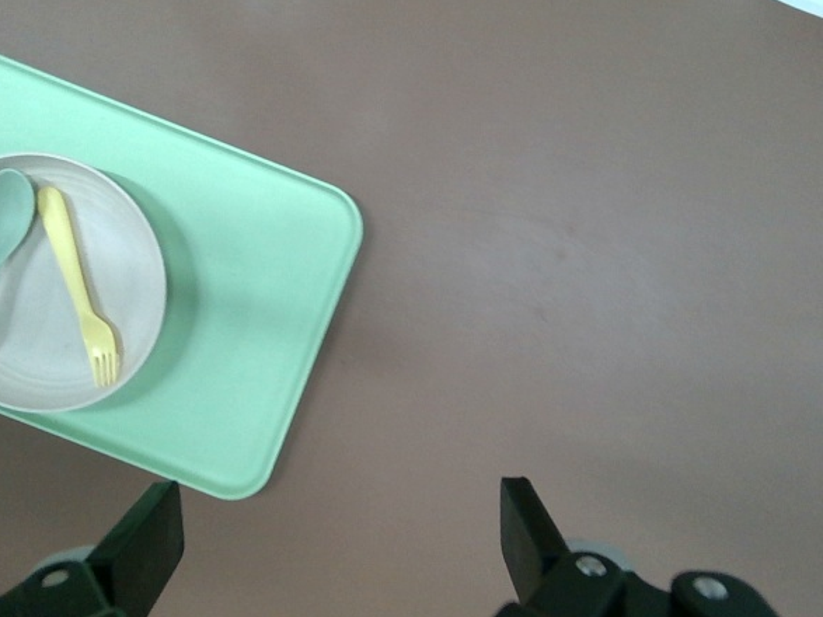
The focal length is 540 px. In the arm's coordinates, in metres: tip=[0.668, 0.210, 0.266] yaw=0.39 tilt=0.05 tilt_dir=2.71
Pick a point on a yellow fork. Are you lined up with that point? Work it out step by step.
Yellow fork: at (98, 337)
Spot straight below the gripper: (373, 340)
Gap right in the picture ≈ -0.217 m
Gap up in the picture ≈ 0.006 m
Picture right, in the arm's axes = (cos(yaw), sin(yaw)) = (cos(0.39), sin(0.39)) = (0.925, 0.380)
Picture up, in the arm's axes = (-sin(yaw), cos(yaw)) = (-0.380, 0.925)
Move = gap right × picture right + gap up × picture up = -0.217 × (0.925, 0.380) + 0.006 × (-0.380, 0.925) = (-0.203, -0.077) m
Target = tip + move = (0.668, 0.210) + (-0.203, -0.077) = (0.465, 0.133) m
Distance to move = √((-0.203)² + (-0.077)²) = 0.217 m
Lined up (within 0.02 m)? 0.217 ≥ 0.02, so no
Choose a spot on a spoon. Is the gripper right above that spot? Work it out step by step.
Spoon: at (11, 194)
Spot straight below the gripper: (373, 340)
Gap right in the picture ≈ -0.271 m
Gap up in the picture ≈ 0.117 m
Picture right, in the arm's axes = (cos(yaw), sin(yaw)) = (cos(0.39), sin(0.39)) = (0.925, 0.380)
Picture up, in the arm's axes = (-sin(yaw), cos(yaw)) = (-0.380, 0.925)
Move = gap right × picture right + gap up × picture up = -0.271 × (0.925, 0.380) + 0.117 × (-0.380, 0.925) = (-0.295, 0.005) m
Target = tip + move = (0.668, 0.210) + (-0.295, 0.005) = (0.373, 0.215) m
Distance to move = √((-0.295)² + 0.005²) = 0.295 m
Lined up (within 0.02 m)? 0.295 ≥ 0.02, so no
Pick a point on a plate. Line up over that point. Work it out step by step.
Plate: at (32, 369)
Spot straight below the gripper: (373, 340)
Gap right in the picture ≈ -0.275 m
Gap up in the picture ≈ -0.021 m
Picture right, in the arm's axes = (cos(yaw), sin(yaw)) = (cos(0.39), sin(0.39)) = (0.925, 0.380)
Picture up, in the arm's axes = (-sin(yaw), cos(yaw)) = (-0.380, 0.925)
Move = gap right × picture right + gap up × picture up = -0.275 × (0.925, 0.380) + (-0.021) × (-0.380, 0.925) = (-0.246, -0.124) m
Target = tip + move = (0.668, 0.210) + (-0.246, -0.124) = (0.422, 0.086) m
Distance to move = √((-0.246)² + (-0.124)²) = 0.275 m
Lined up before moving (within 0.02 m)? 0.275 ≥ 0.02, so no
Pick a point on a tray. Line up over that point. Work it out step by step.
Tray: at (260, 240)
Spot straight below the gripper: (373, 340)
Gap right in the picture ≈ -0.088 m
Gap up in the picture ≈ 0.081 m
Picture right, in the arm's axes = (cos(yaw), sin(yaw)) = (cos(0.39), sin(0.39)) = (0.925, 0.380)
Picture up, in the arm's axes = (-sin(yaw), cos(yaw)) = (-0.380, 0.925)
Move = gap right × picture right + gap up × picture up = -0.088 × (0.925, 0.380) + 0.081 × (-0.380, 0.925) = (-0.112, 0.041) m
Target = tip + move = (0.668, 0.210) + (-0.112, 0.041) = (0.556, 0.251) m
Distance to move = √((-0.112)² + 0.041²) = 0.119 m
Lined up before moving (within 0.02 m)? 0.119 ≥ 0.02, so no
